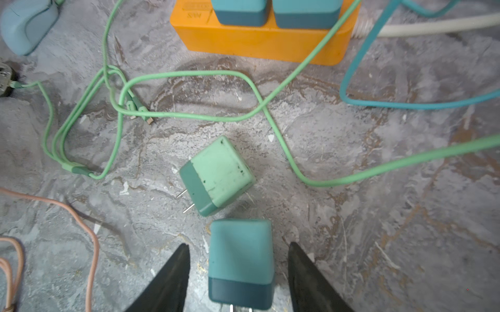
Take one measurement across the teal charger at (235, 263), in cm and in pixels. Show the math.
Actual size ≈ 4.1 cm
Edges: (209, 263), (273, 264)
Apparent size = √((273 - 209)² + (264 - 263)²) = 64 px
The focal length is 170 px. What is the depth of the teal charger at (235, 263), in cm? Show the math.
Depth = focal length × actual size / apparent size = 170 × 4.1 / 64 = 10.9 cm
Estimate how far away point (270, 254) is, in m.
0.110
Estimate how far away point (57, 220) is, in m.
0.201
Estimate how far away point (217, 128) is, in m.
0.165
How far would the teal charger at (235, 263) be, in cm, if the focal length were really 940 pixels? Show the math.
Depth = focal length × actual size / apparent size = 940 × 4.1 / 64 = 60.2 cm
